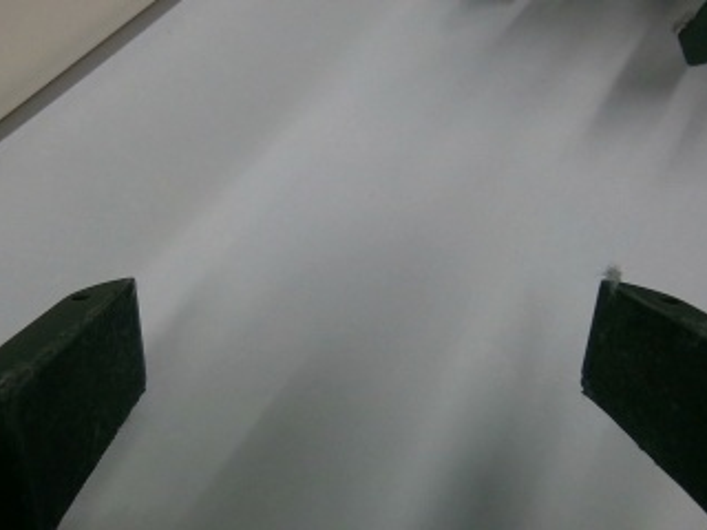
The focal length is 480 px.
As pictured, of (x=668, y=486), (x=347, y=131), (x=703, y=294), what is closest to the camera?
(x=668, y=486)

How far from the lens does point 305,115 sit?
0.182 meters

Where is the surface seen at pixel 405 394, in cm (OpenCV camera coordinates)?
(1.4, 3.5, 13.0)

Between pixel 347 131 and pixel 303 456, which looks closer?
pixel 303 456

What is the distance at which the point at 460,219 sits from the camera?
15.9 centimetres

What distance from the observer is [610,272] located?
15.0 centimetres

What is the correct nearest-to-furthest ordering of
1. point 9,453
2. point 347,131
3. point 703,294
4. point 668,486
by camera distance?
point 9,453
point 668,486
point 703,294
point 347,131

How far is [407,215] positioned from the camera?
159 mm

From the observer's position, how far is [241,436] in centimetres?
12.3

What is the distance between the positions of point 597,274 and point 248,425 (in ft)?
0.367

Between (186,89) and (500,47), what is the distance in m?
0.131

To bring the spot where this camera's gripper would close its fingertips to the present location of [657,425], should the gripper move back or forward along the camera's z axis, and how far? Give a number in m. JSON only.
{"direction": "back", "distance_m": 0.035}

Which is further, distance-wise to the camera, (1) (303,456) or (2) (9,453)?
(1) (303,456)

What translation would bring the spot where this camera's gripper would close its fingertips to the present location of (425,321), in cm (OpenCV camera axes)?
(1.9, 0.9, 2.7)

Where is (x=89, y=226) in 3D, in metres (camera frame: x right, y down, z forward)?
(-0.089, -0.013, 0.154)

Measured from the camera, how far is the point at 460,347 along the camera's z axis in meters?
0.137

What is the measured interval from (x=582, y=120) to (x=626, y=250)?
56 mm

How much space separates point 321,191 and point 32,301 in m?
0.098

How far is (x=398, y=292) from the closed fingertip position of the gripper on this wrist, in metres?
0.033

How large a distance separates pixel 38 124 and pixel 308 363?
144 mm

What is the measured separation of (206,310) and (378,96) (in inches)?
4.22

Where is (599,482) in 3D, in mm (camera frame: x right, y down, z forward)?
(60, 53, 121)

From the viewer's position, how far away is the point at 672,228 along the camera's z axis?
160 mm

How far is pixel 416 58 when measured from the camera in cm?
20.0

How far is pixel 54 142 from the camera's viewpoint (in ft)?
0.568

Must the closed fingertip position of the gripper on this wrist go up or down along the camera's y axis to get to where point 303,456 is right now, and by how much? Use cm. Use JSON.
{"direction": "down", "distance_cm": 4.1}

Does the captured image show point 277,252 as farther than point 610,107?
No
